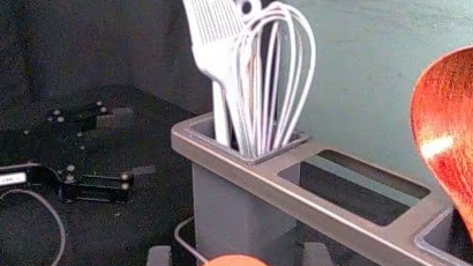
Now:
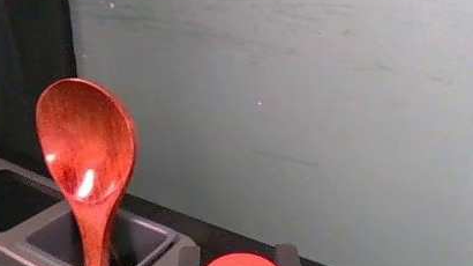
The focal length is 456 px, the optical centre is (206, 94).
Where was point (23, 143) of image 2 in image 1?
hidden
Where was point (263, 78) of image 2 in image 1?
out of view
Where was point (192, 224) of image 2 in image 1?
hidden
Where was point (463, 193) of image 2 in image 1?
out of view
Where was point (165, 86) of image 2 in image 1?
[378, 73]
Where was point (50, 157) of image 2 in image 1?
[424, 141]
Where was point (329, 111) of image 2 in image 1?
out of view
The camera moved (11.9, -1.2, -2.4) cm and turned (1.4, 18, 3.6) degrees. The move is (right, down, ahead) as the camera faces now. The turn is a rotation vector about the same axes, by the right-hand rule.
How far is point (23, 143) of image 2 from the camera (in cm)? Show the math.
In image 1: hidden, so can't triangulate
Depth by eye ≈ 98.8 cm
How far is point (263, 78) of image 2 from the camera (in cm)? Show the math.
In image 1: out of view, so can't triangulate
Depth by eye ≈ 77.0 cm
